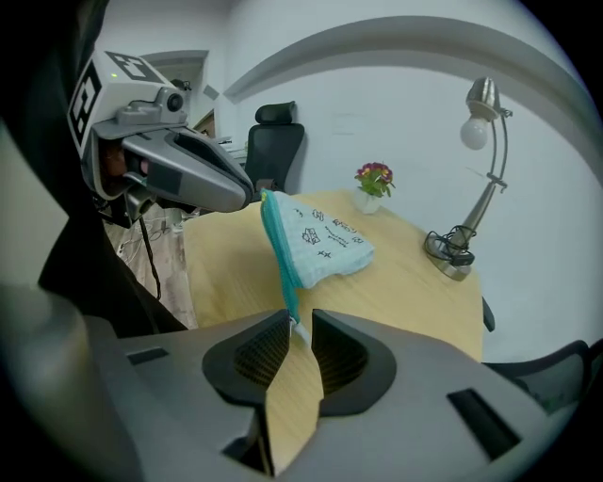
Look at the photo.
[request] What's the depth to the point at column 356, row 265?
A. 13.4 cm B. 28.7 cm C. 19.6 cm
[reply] C.
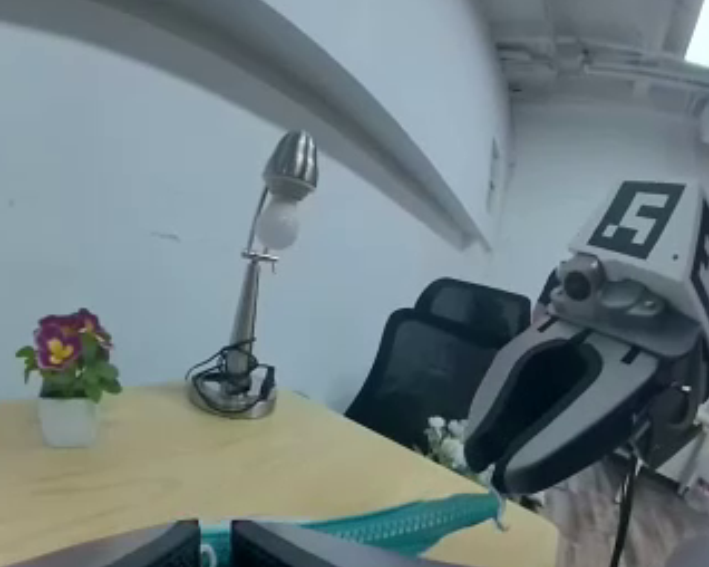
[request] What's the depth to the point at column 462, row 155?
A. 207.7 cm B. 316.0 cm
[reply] A.
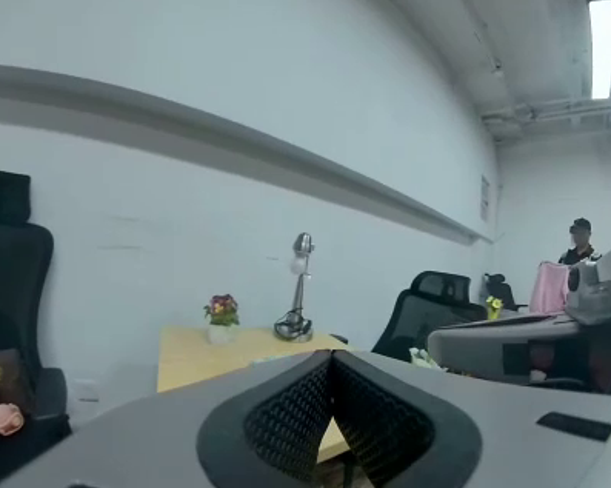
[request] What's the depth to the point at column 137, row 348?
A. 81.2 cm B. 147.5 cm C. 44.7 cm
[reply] A.
